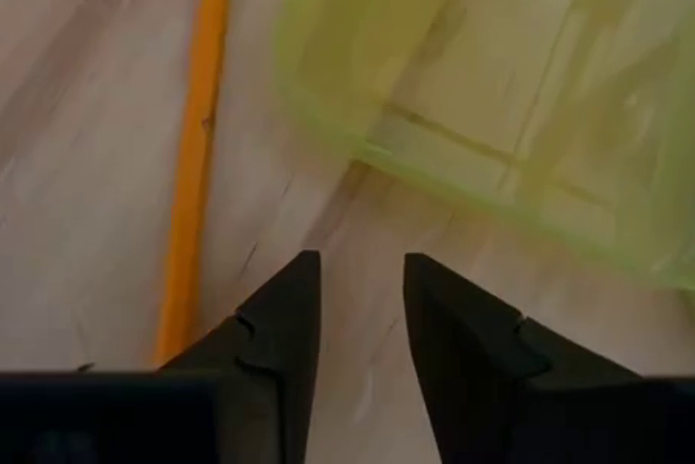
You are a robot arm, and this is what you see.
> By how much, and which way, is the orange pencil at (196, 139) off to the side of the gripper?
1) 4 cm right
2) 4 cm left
2
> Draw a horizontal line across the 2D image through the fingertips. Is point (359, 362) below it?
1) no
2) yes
2
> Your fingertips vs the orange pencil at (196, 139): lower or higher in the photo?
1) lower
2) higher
1
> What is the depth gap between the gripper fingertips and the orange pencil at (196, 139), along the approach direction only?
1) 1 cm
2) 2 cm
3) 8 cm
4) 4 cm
2
